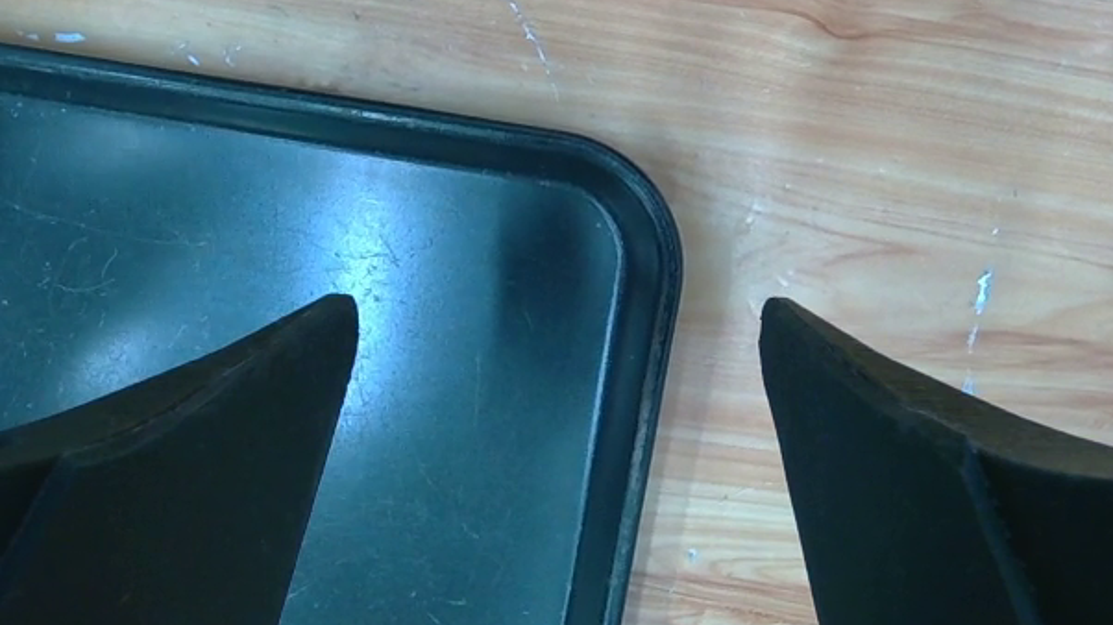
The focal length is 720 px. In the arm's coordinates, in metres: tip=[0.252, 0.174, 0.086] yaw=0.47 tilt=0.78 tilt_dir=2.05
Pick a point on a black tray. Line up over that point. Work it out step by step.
Black tray: at (178, 209)
Spot straight below the gripper: (566, 266)
Offset right in the picture ~ -0.119 m
Offset up in the picture ~ 0.017 m
Picture right, in the arm's axes = (cos(yaw), sin(yaw)) = (cos(0.47), sin(0.47)) = (0.892, 0.453)
Picture up, in the arm's axes = (-sin(yaw), cos(yaw)) = (-0.453, 0.892)
Move = offset right * picture right + offset up * picture up = -0.119 * (0.892, 0.453) + 0.017 * (-0.453, 0.892) = (-0.114, -0.039) m
Target = tip + move = (0.252, 0.174) + (-0.114, -0.039) = (0.138, 0.135) m
Length of the move = sqrt((-0.114)**2 + (-0.039)**2) = 0.120 m
Lined up to begin with (within 0.02 m)? 0.120 >= 0.02, so no
